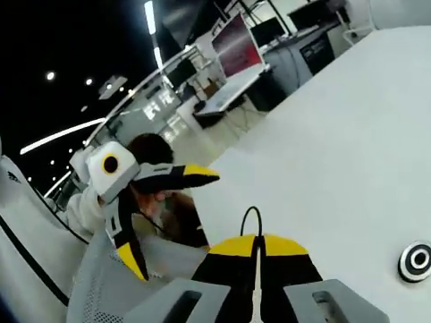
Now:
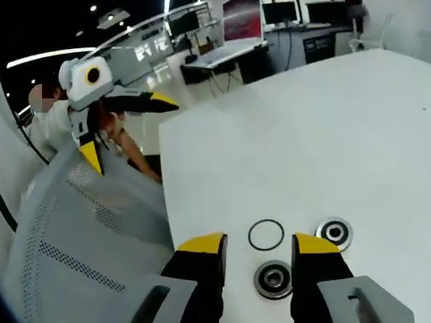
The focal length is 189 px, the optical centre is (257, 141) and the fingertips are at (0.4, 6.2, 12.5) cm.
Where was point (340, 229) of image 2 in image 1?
[424, 253]
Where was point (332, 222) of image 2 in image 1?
[415, 247]
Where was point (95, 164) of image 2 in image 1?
[134, 269]
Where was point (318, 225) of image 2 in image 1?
[401, 255]
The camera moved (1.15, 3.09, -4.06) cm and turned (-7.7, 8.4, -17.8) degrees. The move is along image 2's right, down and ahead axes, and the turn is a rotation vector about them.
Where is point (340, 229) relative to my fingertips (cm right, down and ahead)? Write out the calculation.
In image 1: (424, 253)
Lens distortion: too large to triangulate
Estimated depth ≈ 17.4 cm
Right of the camera ≈ 8.9 cm
Down from the camera ≈ 9.4 cm
From the fingertips = (right, down, depth) − fingertips = (8.9, 9.4, 17.4) − (0.4, 6.2, 12.5) = (8.5, 3.2, 4.9) cm
Between the fingers? no
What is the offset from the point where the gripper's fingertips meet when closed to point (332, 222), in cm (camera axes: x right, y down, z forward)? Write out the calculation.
In image 1: (415, 247)
Lens distortion: too large to triangulate
Estimated depth ≈ 18.5 cm
Right of the camera ≈ 8.3 cm
Down from the camera ≈ 9.0 cm
From the fingertips = (right, down, depth) − fingertips = (8.3, 9.0, 18.5) − (0.4, 6.2, 12.5) = (7.9, 2.8, 6.0) cm
Between the fingers? no
